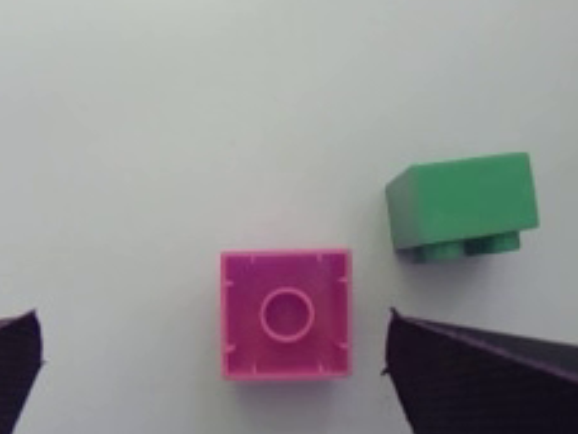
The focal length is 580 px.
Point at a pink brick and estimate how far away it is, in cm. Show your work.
Location: (282, 288)
Endpoints: (221, 314), (351, 314)
Apparent size = 351 − 221 = 130 px
Real size ≈ 3.2 cm
Distance = focal length × real size ÷ apparent size = 580 × 3.2 ÷ 130 = 14.3 cm
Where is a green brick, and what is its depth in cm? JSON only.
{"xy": [465, 209], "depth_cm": 12.5}
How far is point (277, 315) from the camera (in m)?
0.138
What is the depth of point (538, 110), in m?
0.158
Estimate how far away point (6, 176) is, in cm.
17.0
